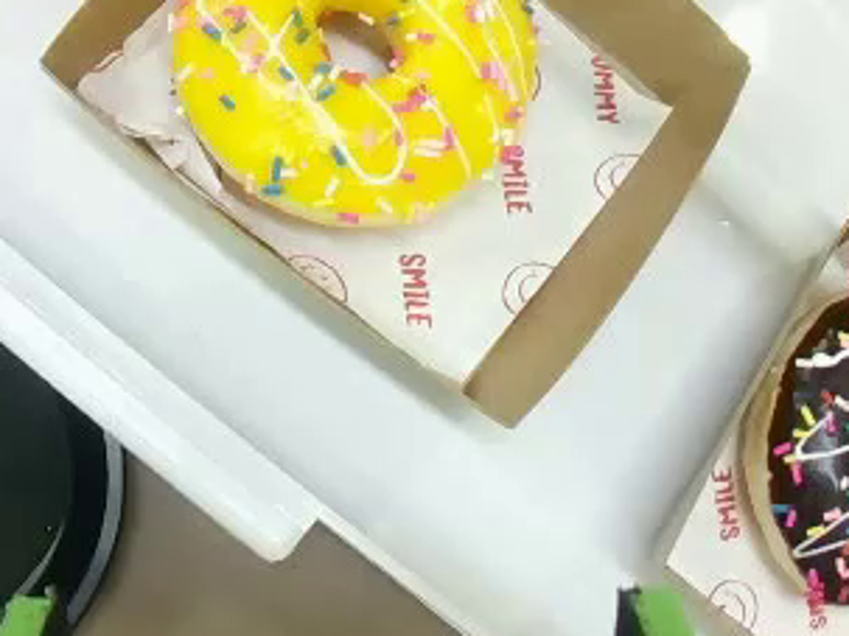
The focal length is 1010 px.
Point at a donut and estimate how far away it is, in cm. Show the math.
Pixel: (332, 141)
Edge pixels: (175, 51), (533, 51)
Apparent size = 533 - 175 = 358 px
Physical size ≈ 9.1 cm
Distance from the camera = focal length × physical size / apparent size = 1010 × 9.1 / 358 = 25.7 cm
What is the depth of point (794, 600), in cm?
26.1
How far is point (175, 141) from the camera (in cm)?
24.7
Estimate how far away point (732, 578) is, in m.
0.26
